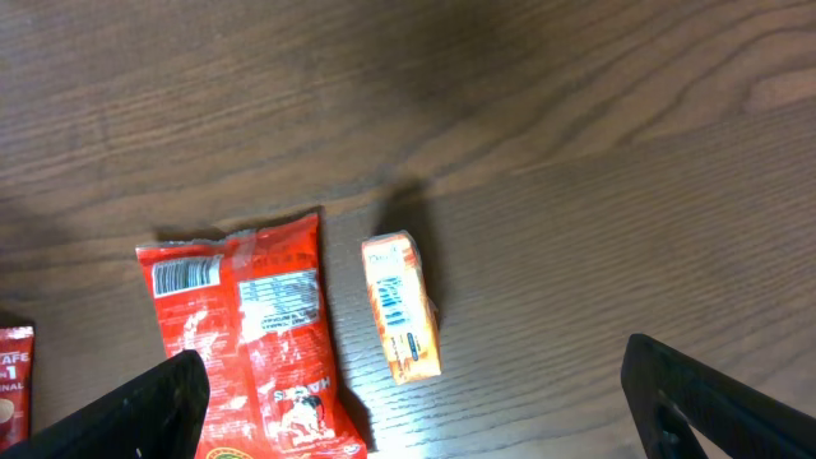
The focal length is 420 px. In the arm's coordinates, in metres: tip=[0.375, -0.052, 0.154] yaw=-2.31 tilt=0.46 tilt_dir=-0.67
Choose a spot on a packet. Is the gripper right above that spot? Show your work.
Packet: pixel (398, 297)
Where the gripper would land: (413, 304)
Gap right in the picture ~ -0.008 m
Gap up in the picture ~ 0.004 m
Picture right, in the arm's axes = (cos(yaw), sin(yaw)) = (cos(-2.31), sin(-2.31)) = (-0.674, -0.739)
Picture up, in the arm's axes = (-sin(yaw), cos(yaw)) = (0.739, -0.674)
Move = gap right * picture right + gap up * picture up = -0.008 * (-0.674, -0.739) + 0.004 * (0.739, -0.674) = (0.008, 0.003) m
Goal = tip + move = (0.375, -0.052) + (0.008, 0.003) = (0.383, -0.049) m
Distance to move = sqrt(0.008**2 + 0.003**2) = 0.009 m
Lined up (within 0.02 m)? 0.009 < 0.02, so yes
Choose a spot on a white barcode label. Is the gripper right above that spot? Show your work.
White barcode label: pixel (182, 274)
Where the gripper would land: (413, 304)
Gap right in the picture ~ -0.132 m
Gap up in the picture ~ 0.012 m
Picture right, in the arm's axes = (cos(yaw), sin(yaw)) = (cos(-2.31), sin(-2.31)) = (-0.674, -0.739)
Picture up, in the arm's axes = (-sin(yaw), cos(yaw)) = (0.739, -0.674)
Move = gap right * picture right + gap up * picture up = -0.132 * (-0.674, -0.739) + 0.012 * (0.739, -0.674) = (0.098, 0.089) m
Goal = tip + move = (0.375, -0.052) + (0.098, 0.089) = (0.473, 0.037) m
Distance to move = sqrt(0.098**2 + 0.089**2) = 0.132 m
Lined up (within 0.02 m)? 0.132 >= 0.02, so no
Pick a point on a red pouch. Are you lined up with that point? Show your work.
Red pouch: pixel (233, 286)
Where the gripper would land: (413, 304)
Gap right in the picture ~ -0.100 m
Gap up in the picture ~ 0.006 m
Picture right, in the arm's axes = (cos(yaw), sin(yaw)) = (cos(-2.31), sin(-2.31)) = (-0.674, -0.739)
Picture up, in the arm's axes = (-sin(yaw), cos(yaw)) = (0.739, -0.674)
Move = gap right * picture right + gap up * picture up = -0.100 * (-0.674, -0.739) + 0.006 * (0.739, -0.674) = (0.072, 0.070) m
Goal = tip + move = (0.375, -0.052) + (0.072, 0.070) = (0.447, 0.018) m
Distance to move = sqrt(0.072**2 + 0.070**2) = 0.100 m
Lined up (within 0.02 m)? 0.100 >= 0.02, so no
